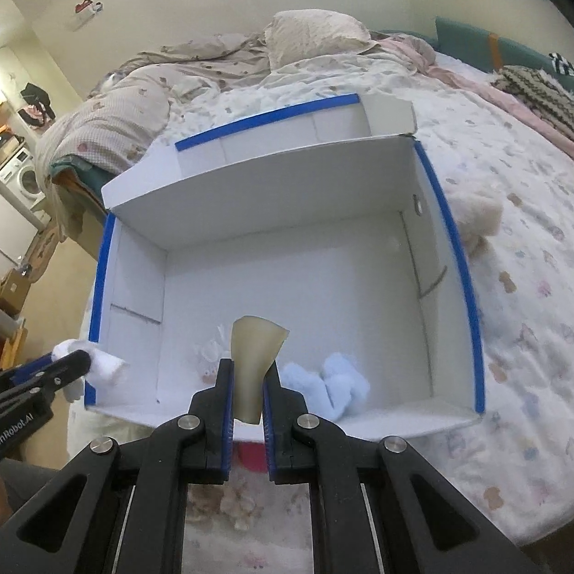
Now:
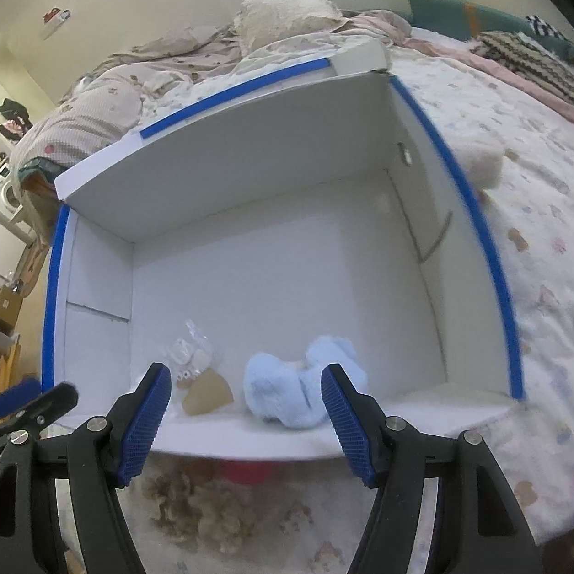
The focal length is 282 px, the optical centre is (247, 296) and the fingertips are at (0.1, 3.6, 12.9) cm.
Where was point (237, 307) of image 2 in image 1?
[263, 319]
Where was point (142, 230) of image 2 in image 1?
[177, 241]
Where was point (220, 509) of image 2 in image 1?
[238, 491]
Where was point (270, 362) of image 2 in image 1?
[300, 370]
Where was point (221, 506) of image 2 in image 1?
[239, 488]
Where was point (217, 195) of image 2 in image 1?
[250, 221]
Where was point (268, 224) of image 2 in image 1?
[293, 251]
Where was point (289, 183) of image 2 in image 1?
[315, 217]
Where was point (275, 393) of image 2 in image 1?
[307, 394]
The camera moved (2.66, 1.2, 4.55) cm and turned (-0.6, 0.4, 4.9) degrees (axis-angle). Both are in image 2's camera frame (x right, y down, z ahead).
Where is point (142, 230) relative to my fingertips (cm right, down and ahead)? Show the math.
In image 1: (177, 241)
Lens distortion: too large to triangulate
Estimated depth ~ 32.6 cm
Right of the camera ~ -13.0 cm
Down from the camera ~ -8.3 cm
Offset = (right, down, depth) - fingertips = (-13.0, -8.3, 32.6) - (0.1, 3.6, 12.9) = (-13.1, -11.9, 19.7) cm
If I closed now, would that point be between the fingertips? no
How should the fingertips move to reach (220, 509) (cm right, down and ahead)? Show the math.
In image 1: (238, 491)
Lens distortion: too large to triangulate
Estimated depth ~ 19.6 cm
Right of the camera ~ -2.4 cm
Down from the camera ~ 18.8 cm
Offset = (right, down, depth) - fingertips = (-2.4, 18.8, 19.6) - (0.1, 3.6, 12.9) = (-2.5, 15.2, 6.7) cm
If I closed now, would that point be between the fingertips? no
